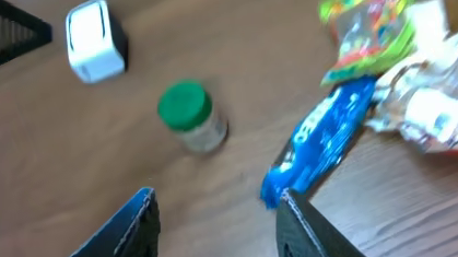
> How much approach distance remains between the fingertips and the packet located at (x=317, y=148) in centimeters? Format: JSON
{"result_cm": 25.5}
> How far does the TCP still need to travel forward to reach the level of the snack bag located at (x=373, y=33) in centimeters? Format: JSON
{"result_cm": 33.3}
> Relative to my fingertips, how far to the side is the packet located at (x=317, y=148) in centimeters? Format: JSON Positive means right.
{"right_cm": 11.2}
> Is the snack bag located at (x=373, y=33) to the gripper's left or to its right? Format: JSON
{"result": "right"}
